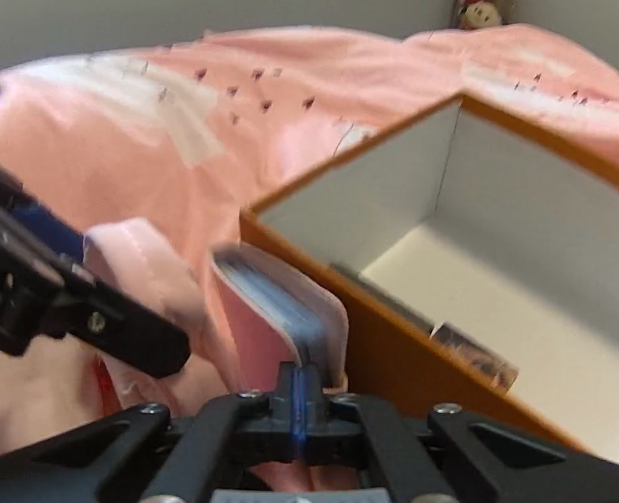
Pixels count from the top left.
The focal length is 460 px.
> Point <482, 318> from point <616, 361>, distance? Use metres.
~0.113 meters
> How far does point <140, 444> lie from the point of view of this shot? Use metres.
~0.071 meters
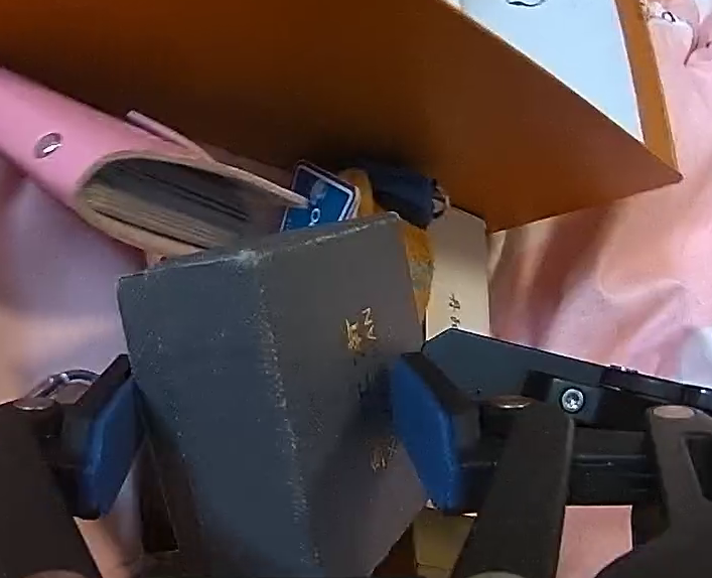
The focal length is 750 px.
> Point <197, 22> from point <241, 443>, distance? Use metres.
~0.116 meters
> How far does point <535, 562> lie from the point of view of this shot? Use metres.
~0.069 meters
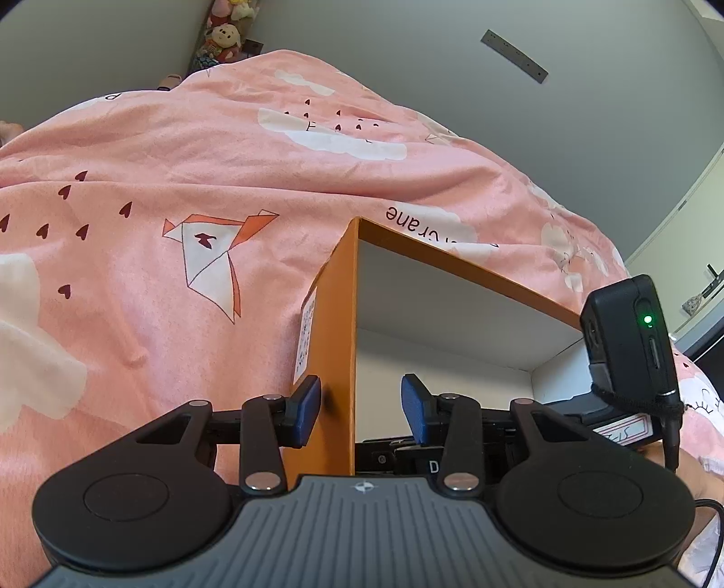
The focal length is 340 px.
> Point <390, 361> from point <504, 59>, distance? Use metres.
~1.821 meters
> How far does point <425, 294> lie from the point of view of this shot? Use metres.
~0.253 meters
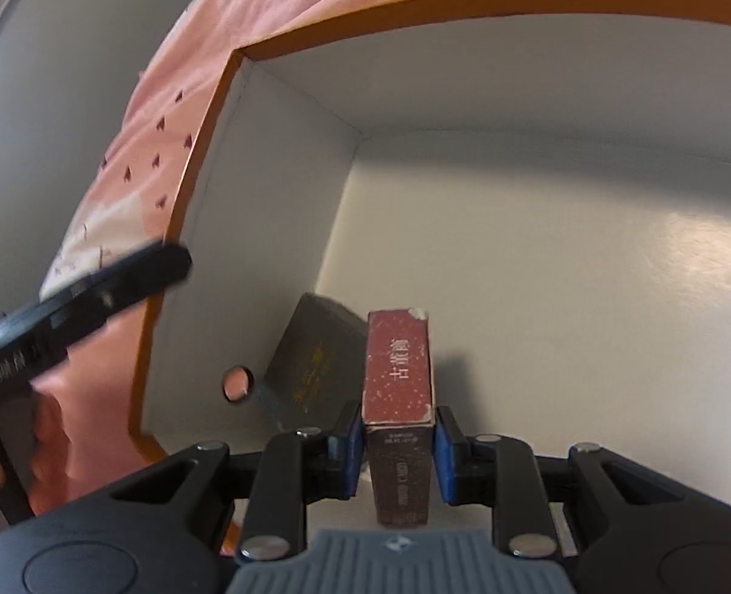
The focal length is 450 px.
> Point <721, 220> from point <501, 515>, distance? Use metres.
~0.180 meters
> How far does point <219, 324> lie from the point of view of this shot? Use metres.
~0.246 meters
